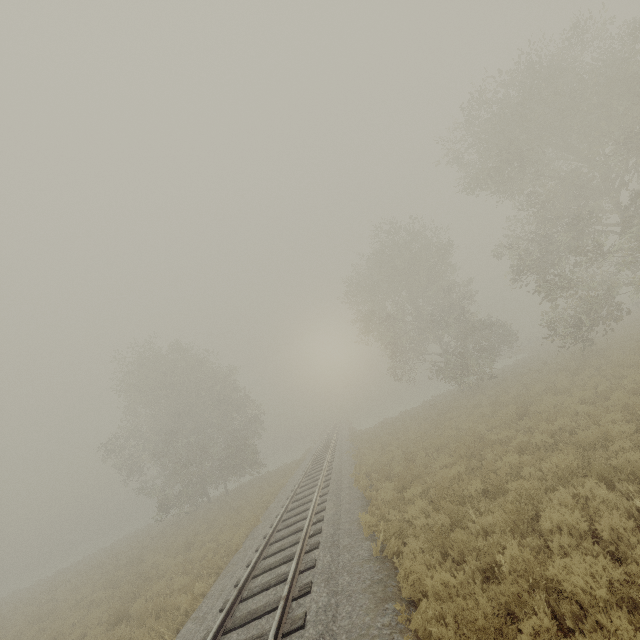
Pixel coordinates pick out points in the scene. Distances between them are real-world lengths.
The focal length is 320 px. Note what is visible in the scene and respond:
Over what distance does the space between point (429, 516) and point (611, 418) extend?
5810mm

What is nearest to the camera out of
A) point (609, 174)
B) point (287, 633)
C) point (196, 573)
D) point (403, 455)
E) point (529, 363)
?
point (287, 633)

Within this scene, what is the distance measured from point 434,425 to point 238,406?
20607 mm

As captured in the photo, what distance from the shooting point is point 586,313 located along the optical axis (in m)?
20.0

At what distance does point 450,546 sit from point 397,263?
2365 cm

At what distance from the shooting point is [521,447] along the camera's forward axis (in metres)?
9.98

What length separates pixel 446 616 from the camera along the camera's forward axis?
16.8 feet

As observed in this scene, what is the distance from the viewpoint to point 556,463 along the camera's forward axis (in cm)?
753

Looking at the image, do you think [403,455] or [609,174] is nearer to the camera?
[403,455]

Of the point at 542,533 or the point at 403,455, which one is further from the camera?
the point at 403,455

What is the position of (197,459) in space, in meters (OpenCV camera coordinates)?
(-10.54, 12.00, 27.53)

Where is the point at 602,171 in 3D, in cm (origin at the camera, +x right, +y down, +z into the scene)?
(1581, -831, 1791)

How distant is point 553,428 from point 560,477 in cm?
325

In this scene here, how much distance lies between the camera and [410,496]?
33.2ft

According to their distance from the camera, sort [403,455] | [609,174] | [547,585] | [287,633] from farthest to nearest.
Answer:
[609,174] → [403,455] → [287,633] → [547,585]

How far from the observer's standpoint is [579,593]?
4.23 m

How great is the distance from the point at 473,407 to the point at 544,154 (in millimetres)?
15313

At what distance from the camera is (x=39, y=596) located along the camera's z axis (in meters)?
23.1

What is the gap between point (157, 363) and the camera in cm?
3177

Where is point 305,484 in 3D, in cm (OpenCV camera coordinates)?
(-82, 933, 1814)

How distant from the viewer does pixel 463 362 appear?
24625 millimetres

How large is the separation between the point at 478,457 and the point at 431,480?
184 cm

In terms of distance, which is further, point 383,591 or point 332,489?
point 332,489
